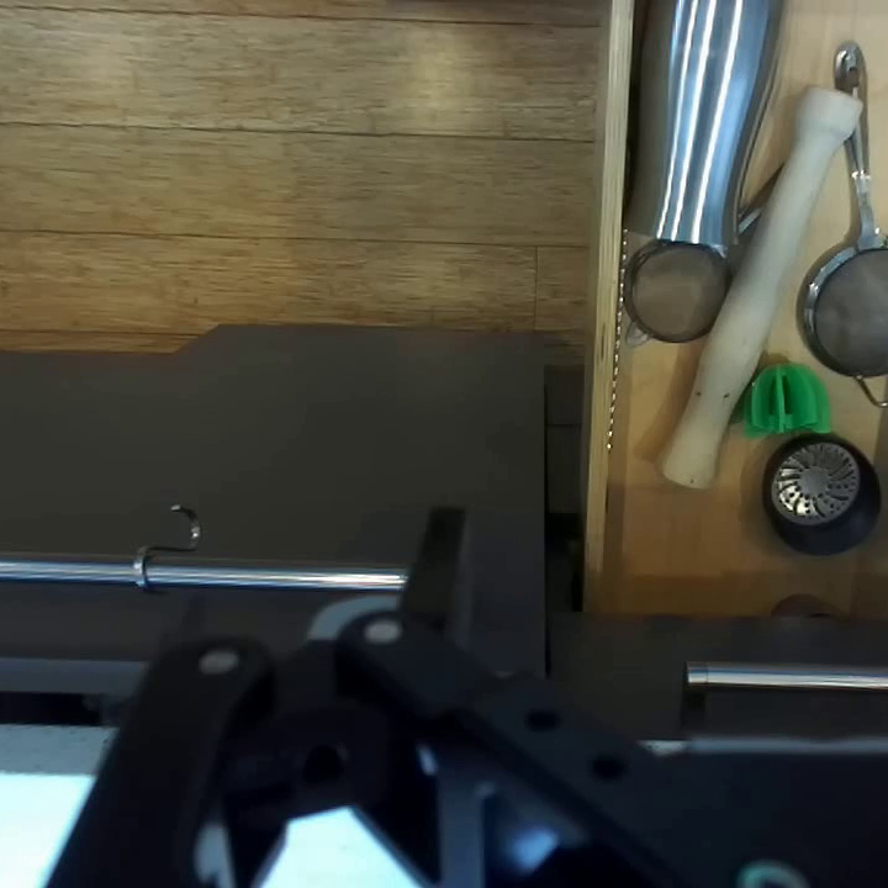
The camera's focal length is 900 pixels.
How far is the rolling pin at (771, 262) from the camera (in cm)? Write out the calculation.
True size ≈ 27.6 cm
Edge pixels: (685, 485), (838, 91)
Size in pixels = √((838 - 685)² + (485 - 91)²) = 423 px
Depth = focal length × true size / size in pixels = 900 × 27.6 / 423 = 58.7 cm
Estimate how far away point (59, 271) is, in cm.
126.2
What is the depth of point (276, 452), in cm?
76.2
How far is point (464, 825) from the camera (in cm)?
9.7
